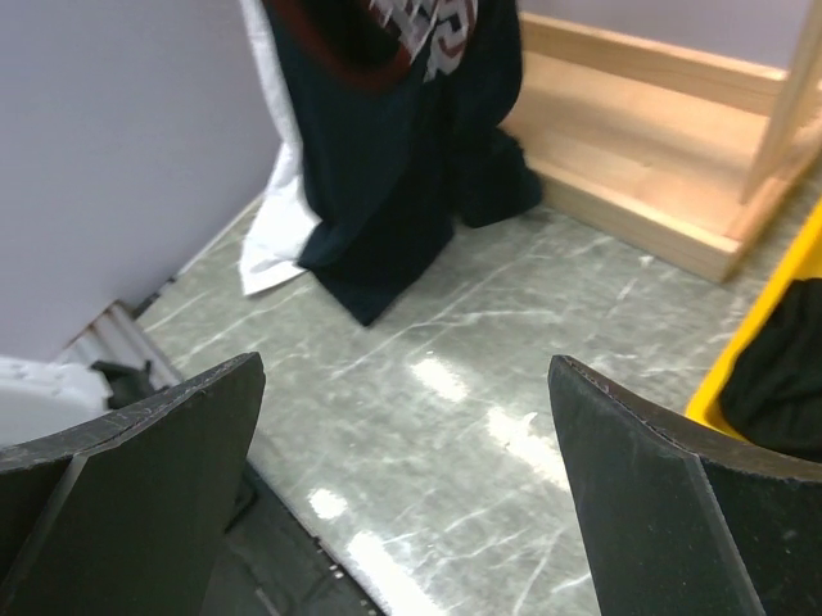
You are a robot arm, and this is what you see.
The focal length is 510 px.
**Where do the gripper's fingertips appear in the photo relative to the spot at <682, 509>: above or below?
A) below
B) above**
B

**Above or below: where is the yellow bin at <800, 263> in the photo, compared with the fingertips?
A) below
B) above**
B

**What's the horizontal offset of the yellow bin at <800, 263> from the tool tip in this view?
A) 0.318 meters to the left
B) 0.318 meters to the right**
B

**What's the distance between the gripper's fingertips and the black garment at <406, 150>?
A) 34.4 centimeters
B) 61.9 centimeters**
A

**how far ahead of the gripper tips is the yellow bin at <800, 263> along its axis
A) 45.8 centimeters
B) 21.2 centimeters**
B

